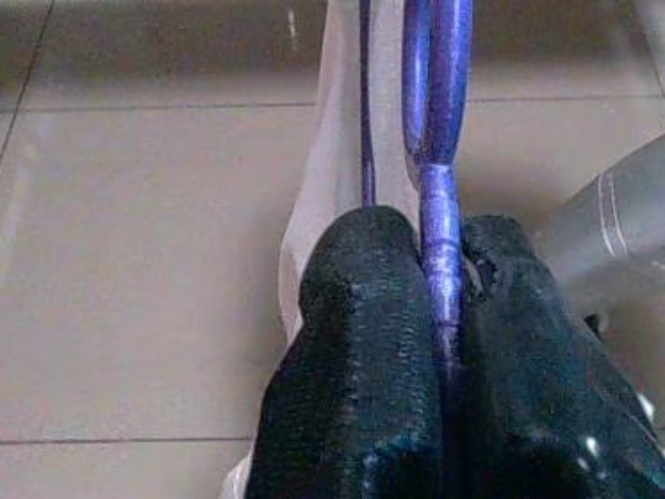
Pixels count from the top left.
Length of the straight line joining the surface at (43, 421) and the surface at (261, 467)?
97.7 centimetres
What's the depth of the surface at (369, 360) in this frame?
6.4 centimetres
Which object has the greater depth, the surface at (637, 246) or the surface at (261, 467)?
the surface at (637, 246)
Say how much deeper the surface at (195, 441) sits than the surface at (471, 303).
86.1 centimetres
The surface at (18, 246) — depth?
106.8 centimetres
